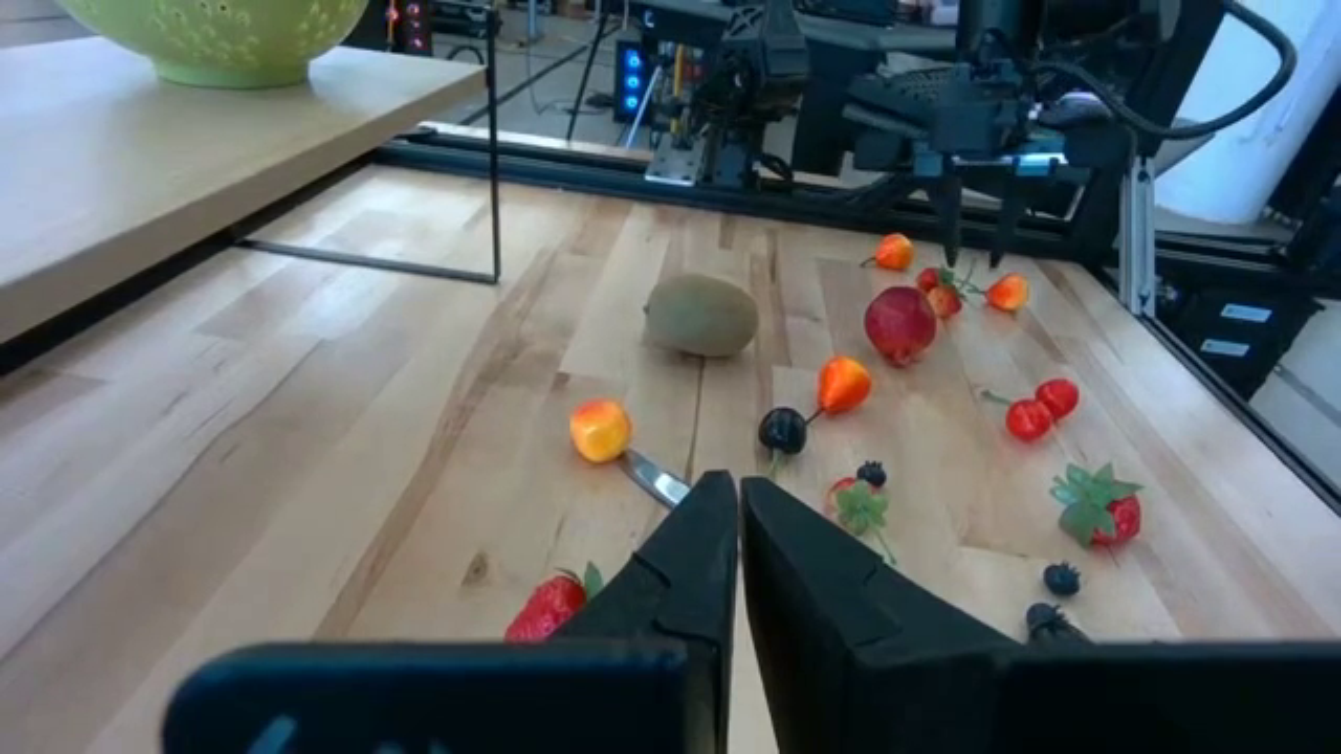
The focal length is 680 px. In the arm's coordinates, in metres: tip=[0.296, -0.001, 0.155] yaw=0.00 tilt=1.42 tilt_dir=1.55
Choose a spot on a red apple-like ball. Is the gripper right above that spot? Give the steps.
Red apple-like ball: pixel (902, 317)
Going straight down, the gripper lands: below the picture
Gap right in the picture ≈ 0.150 m
Gap up in the picture ≈ 0.328 m
Picture right, in the arm's axes = (cos(yaw), sin(yaw)) = (cos(0.00), sin(0.00)) = (1.000, 0.000)
Picture up, in the arm's axes = (-sin(yaw), cos(yaw)) = (0.000, 1.000)
Move = gap right × picture right + gap up × picture up = 0.150 × (1.000, 0.000) + 0.328 × (0.000, 1.000) = (0.150, 0.328) m
Target = tip + move = (0.296, -0.001) + (0.150, 0.328) = (0.446, 0.327) m
Distance to move = √(0.150² + 0.328²) = 0.361 m
Lined up (within 0.02 m)? 0.361 ≥ 0.02, so no
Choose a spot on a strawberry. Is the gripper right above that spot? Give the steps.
Strawberry: pixel (1101, 516)
Going straight down, the gripper lands: below the picture
Gap right in the picture ≈ 0.211 m
Gap up in the picture ≈ 0.168 m
Picture right, in the arm's axes = (cos(yaw), sin(yaw)) = (cos(0.00), sin(0.00)) = (1.000, 0.000)
Picture up, in the arm's axes = (-sin(yaw), cos(yaw)) = (0.000, 1.000)
Move = gap right × picture right + gap up × picture up = 0.211 × (1.000, 0.000) + 0.168 × (0.000, 1.000) = (0.211, 0.168) m
Target = tip + move = (0.296, -0.001) + (0.211, 0.168) = (0.507, 0.167) m
Distance to move = √(0.211² + 0.168²) = 0.270 m
Lined up (within 0.02 m)? 0.270 ≥ 0.02, so no
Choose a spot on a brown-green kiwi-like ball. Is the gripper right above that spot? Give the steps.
Brown-green kiwi-like ball: pixel (700, 311)
Going straight down, the gripper lands: below the picture
Gap right in the picture ≈ 0.016 m
Gap up in the picture ≈ 0.305 m
Picture right, in the arm's axes = (cos(yaw), sin(yaw)) = (cos(0.00), sin(0.00)) = (1.000, 0.000)
Picture up, in the arm's axes = (-sin(yaw), cos(yaw)) = (0.000, 1.000)
Move = gap right × picture right + gap up × picture up = 0.016 × (1.000, 0.000) + 0.305 × (0.000, 1.000) = (0.016, 0.305) m
Target = tip + move = (0.296, -0.001) + (0.016, 0.305) = (0.312, 0.304) m
Distance to move = √(0.016² + 0.305²) = 0.305 m
Lined up (within 0.02 m)? 0.305 ≥ 0.02, so no
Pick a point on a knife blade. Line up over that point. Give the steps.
Knife blade: pixel (663, 484)
Going straight down, the gripper lands: below the picture
Gap right in the picture ≈ -0.001 m
Gap up in the picture ≈ 0.180 m
Picture right, in the arm's axes = (cos(yaw), sin(yaw)) = (cos(0.00), sin(0.00)) = (1.000, 0.000)
Picture up, in the arm's axes = (-sin(yaw), cos(yaw)) = (0.000, 1.000)
Move = gap right × picture right + gap up × picture up = -0.001 × (1.000, 0.000) + 0.180 × (0.000, 1.000) = (-0.001, 0.180) m
Target = tip + move = (0.296, -0.001) + (-0.001, 0.180) = (0.295, 0.179) m
Distance to move = √((-0.001)² + 0.180²) = 0.180 m
Lined up before moving (within 0.02 m)? 0.180 ≥ 0.02, so no
